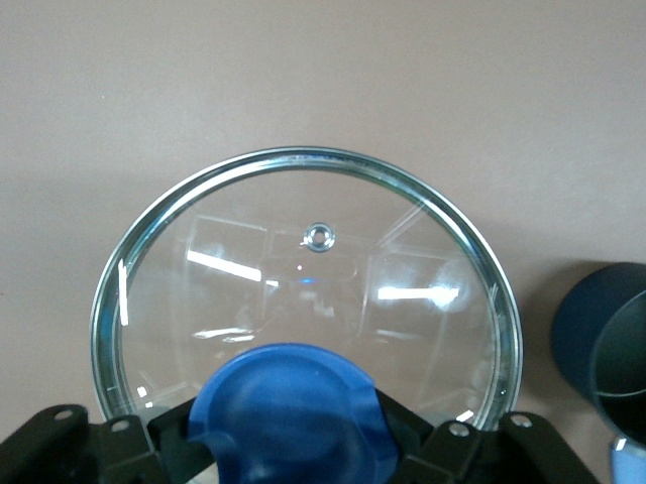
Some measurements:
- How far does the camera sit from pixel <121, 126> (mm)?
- 416 millimetres
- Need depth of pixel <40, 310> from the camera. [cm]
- 45.1 centimetres
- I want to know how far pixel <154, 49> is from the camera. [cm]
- 40.4 centimetres
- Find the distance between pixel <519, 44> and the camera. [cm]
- 38.7 centimetres
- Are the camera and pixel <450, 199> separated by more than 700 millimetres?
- no
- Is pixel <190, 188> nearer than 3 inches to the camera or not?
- no
